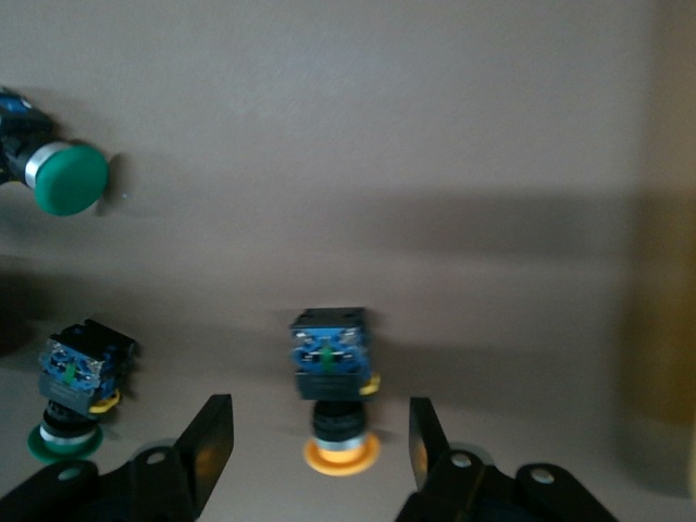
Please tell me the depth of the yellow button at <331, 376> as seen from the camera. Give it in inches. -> About 7.7 inches.
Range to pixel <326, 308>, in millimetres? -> About 218 millimetres.
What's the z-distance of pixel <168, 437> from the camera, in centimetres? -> Around 26.0 centimetres.
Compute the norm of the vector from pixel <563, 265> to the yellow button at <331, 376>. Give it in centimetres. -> Around 12.0 centimetres.
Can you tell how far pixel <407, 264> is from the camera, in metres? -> 0.207 metres from the camera.
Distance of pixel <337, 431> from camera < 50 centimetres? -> Yep
